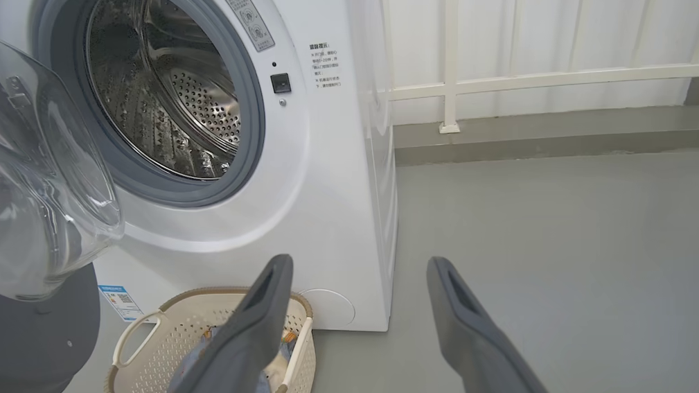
> Is the point at <257, 206> more than 70 centimetres from where the picture was taken? Yes or no?
No.
> Camera-wise, the point at <560, 162> or the point at <461, 249>, which is closer?
The point at <461, 249>.
> Quick one: depth of the point at <625, 319>? A rough figure will do.
57 centimetres.
> What's the extra depth of the point at <314, 317> beyond the point at <334, 216>? A rough figure will do.
12 centimetres.
